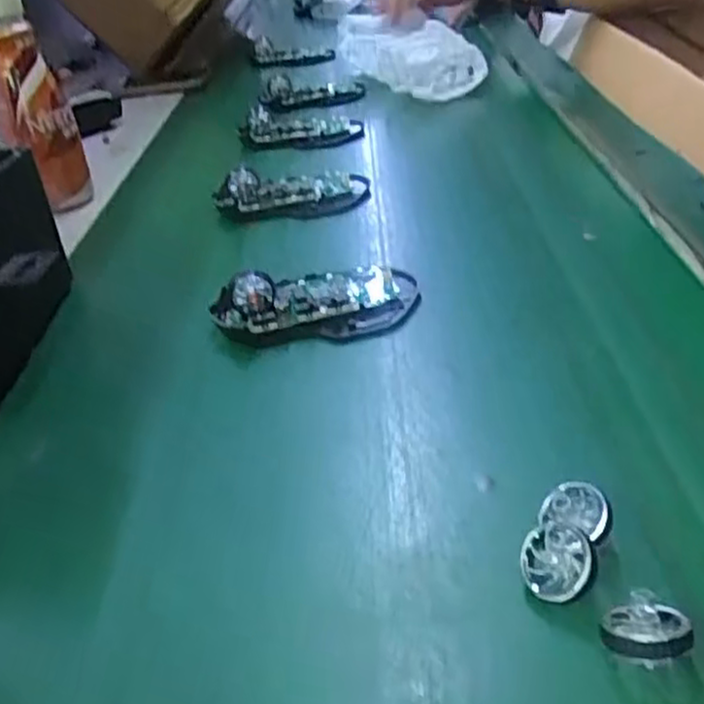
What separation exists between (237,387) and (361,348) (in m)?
0.069

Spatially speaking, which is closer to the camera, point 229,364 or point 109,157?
point 229,364

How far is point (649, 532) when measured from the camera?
27.7 cm

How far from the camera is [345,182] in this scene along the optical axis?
1.979 ft

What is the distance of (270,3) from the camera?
105.57 inches

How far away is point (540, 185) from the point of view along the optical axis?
22.30 inches

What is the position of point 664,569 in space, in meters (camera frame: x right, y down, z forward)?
(0.108, 0.075, 0.261)

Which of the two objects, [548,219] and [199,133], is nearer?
[548,219]

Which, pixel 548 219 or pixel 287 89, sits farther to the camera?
pixel 287 89

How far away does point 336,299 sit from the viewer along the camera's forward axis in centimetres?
42.5

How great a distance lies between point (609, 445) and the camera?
12.40 inches

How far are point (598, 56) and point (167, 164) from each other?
0.530 m

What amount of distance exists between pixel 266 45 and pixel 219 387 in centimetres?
87.2

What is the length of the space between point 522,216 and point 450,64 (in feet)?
1.269

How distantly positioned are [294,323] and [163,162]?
0.397 m

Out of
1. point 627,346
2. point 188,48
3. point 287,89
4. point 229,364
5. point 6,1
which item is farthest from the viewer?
point 188,48

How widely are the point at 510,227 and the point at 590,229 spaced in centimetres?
5.6

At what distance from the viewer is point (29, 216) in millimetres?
479

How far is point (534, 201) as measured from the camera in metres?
0.548

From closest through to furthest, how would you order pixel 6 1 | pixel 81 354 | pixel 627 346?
pixel 627 346
pixel 81 354
pixel 6 1

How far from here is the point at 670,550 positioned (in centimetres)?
26.8

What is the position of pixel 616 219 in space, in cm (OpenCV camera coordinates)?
(17.8, -8.9, 50.8)

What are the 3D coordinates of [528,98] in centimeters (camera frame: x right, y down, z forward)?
(19.3, -27.7, 81.8)
